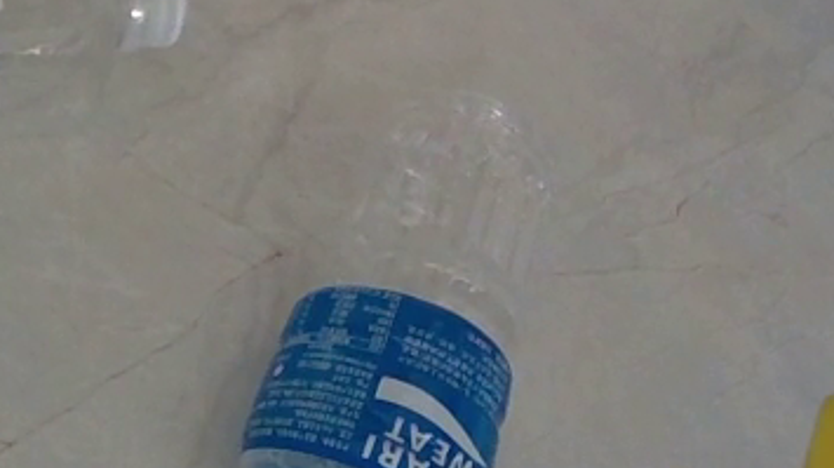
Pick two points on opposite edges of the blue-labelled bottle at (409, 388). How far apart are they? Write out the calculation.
Real size: about 6.1 cm
Edge pixels: (272, 359), (506, 410)
Size in the image = sqrt((506 - 272)^2 + (410 - 359)^2) = 239 px
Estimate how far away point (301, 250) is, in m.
0.298
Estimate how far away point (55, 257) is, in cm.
26.7
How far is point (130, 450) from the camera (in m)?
0.249
